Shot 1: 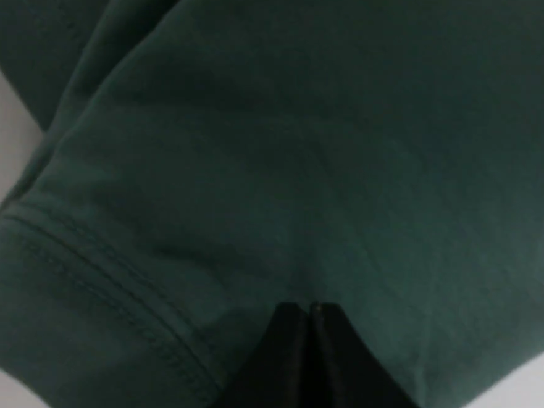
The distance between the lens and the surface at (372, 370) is 8.7 centimeters.
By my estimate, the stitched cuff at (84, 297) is 10.7 centimeters from the camera.
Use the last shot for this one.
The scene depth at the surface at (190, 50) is 12.7 centimeters.
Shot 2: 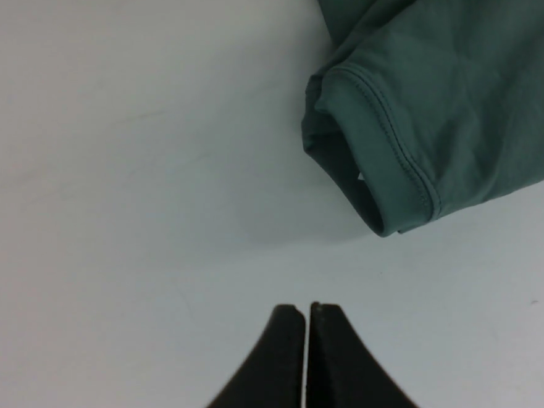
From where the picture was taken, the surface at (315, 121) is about 27.5 centimeters away.
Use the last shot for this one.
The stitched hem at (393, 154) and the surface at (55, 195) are 17.6 centimeters apart.
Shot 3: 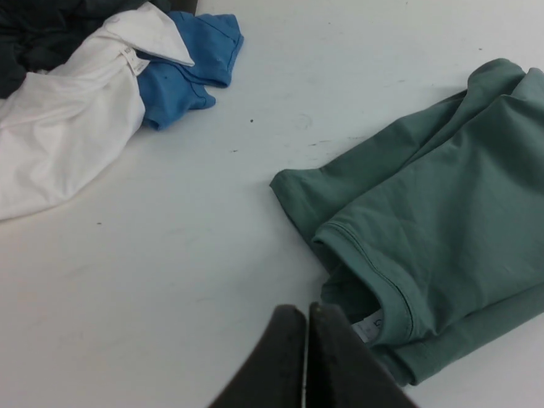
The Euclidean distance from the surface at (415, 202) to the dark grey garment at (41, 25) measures 39.3 centimeters.
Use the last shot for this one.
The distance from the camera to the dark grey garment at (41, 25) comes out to 55.2 centimeters.
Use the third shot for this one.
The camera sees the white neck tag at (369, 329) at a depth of 39.1 centimeters.
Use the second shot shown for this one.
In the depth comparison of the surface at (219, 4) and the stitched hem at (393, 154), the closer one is the stitched hem at (393, 154).
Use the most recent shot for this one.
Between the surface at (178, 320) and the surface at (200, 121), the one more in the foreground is the surface at (178, 320).
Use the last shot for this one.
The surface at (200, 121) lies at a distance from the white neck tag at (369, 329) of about 28.3 centimeters.
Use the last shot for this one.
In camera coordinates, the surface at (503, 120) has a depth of 46.4 centimeters.
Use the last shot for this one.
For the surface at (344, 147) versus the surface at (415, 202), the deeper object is the surface at (344, 147).
